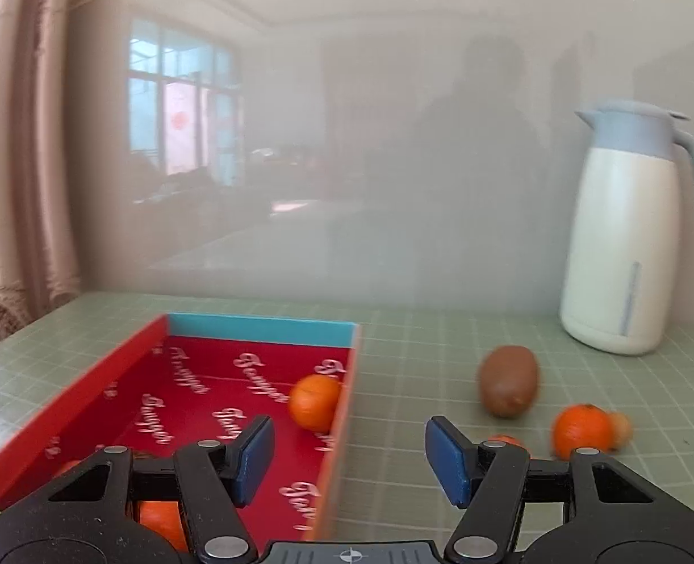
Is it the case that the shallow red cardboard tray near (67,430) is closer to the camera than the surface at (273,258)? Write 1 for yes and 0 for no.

1

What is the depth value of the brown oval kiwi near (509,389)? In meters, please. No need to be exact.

0.27 meters

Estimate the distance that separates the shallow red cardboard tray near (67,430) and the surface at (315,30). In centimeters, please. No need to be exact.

50 centimeters

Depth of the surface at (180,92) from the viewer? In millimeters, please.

524 millimeters

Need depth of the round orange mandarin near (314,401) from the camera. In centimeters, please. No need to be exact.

26 centimeters

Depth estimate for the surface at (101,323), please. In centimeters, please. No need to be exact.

45 centimeters

